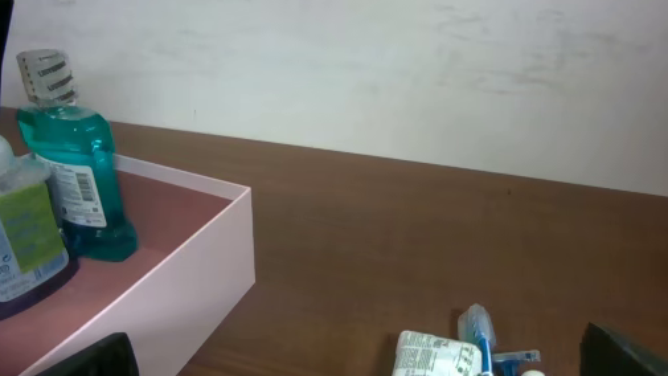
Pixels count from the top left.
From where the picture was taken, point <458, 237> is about 0.454 meters away.
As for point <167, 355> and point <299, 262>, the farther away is point <299, 262>.
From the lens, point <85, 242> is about 0.367 meters away.
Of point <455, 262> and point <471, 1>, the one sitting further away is point <471, 1>.
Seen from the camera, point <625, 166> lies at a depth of 0.568 meters.
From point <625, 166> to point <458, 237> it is 0.296 meters.
